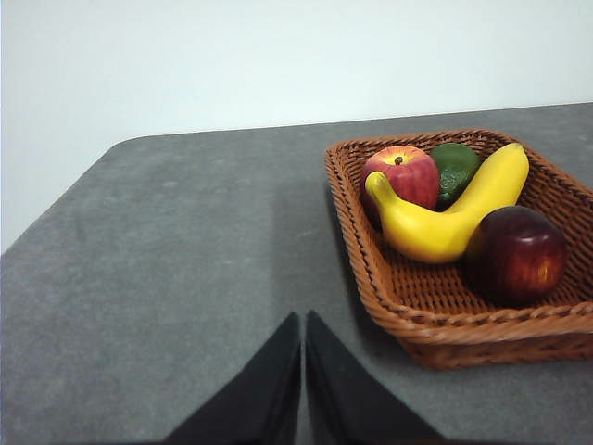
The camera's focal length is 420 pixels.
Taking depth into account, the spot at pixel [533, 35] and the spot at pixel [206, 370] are 698 millimetres apart.
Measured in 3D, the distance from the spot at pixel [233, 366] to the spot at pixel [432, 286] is 156 millimetres.
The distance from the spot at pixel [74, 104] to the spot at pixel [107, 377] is 544 millimetres.
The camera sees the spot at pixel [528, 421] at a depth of 229 millimetres.
